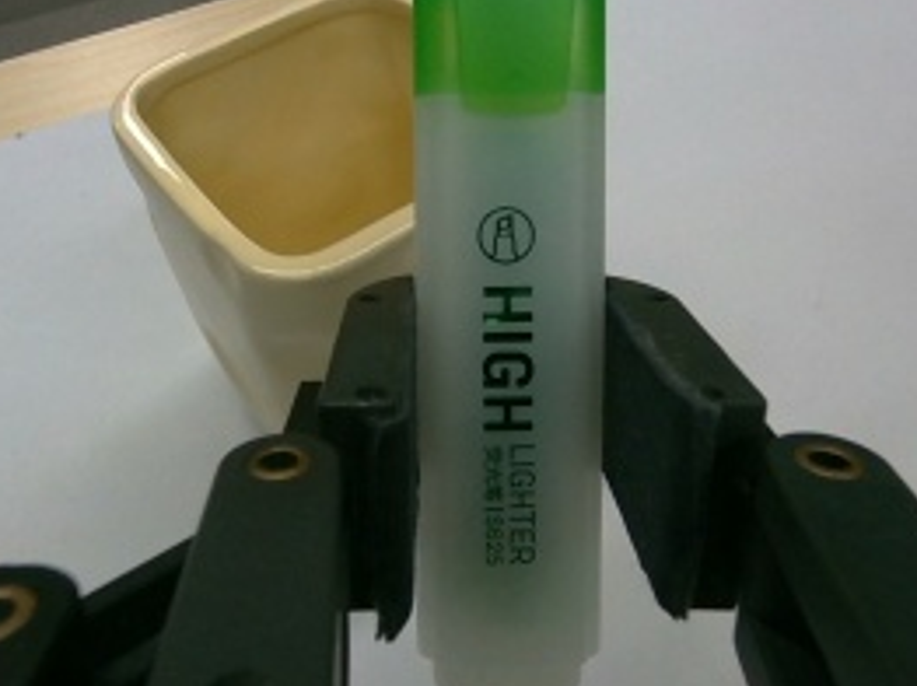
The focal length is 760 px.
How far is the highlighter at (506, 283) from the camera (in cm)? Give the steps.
Actual size ≈ 2.2 cm
Opposite edges: (418, 283), (603, 283)
Size in the image = 603 - 418 = 185 px
Depth = focal length × actual size / size in the image = 760 × 2.2 / 185 = 9.0 cm
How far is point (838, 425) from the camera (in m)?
0.25
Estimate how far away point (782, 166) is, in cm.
32.4
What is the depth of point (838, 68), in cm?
36.5
